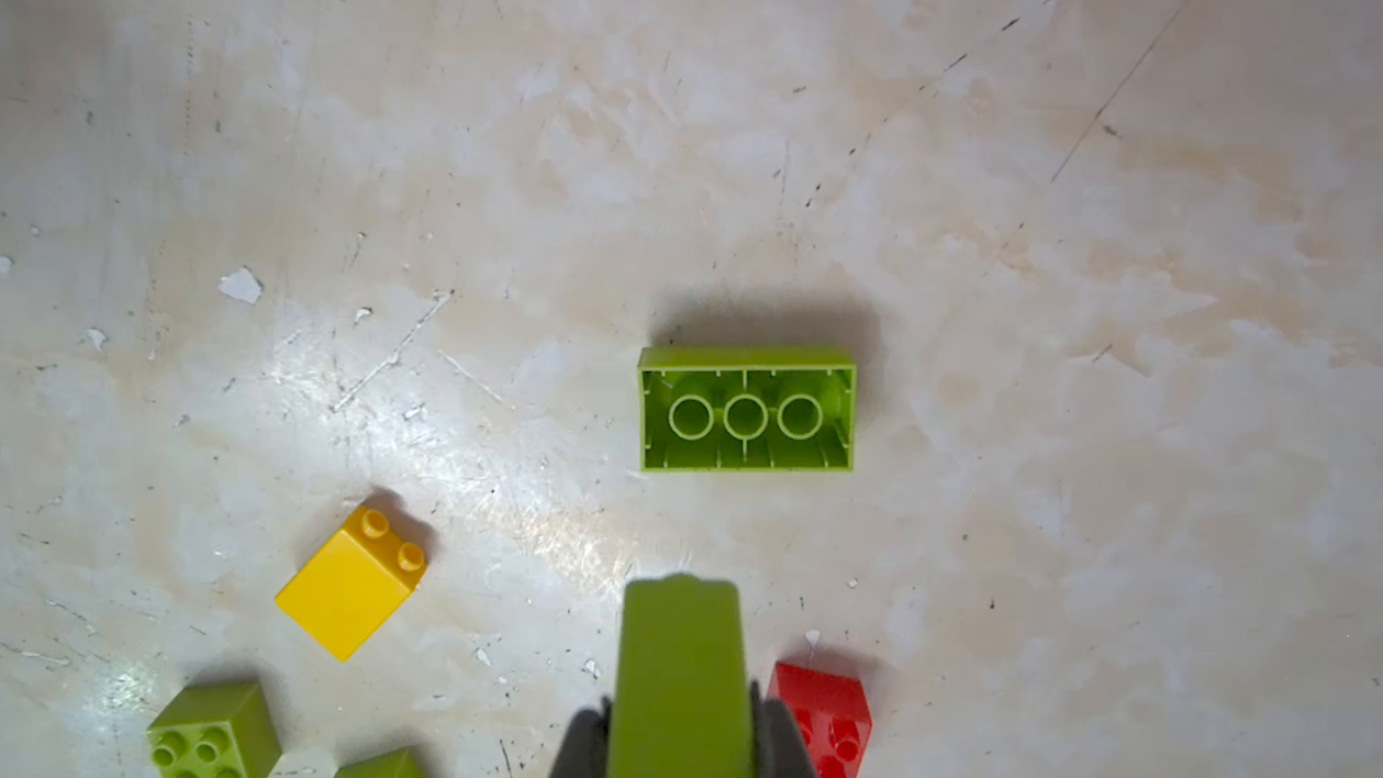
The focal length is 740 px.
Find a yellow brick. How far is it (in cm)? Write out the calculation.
Pixel: (355, 584)
Opposite edges: (309, 632), (398, 535)
Size in the image = √((398 − 309)² + (632 − 535)²) = 132 px
Actual size ≈ 4.4 cm
Depth = focal length × actual size / size in the image = 740 × 4.4 / 132 = 24.7 cm
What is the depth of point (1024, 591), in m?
0.253
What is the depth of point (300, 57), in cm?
22.4
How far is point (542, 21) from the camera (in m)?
0.218
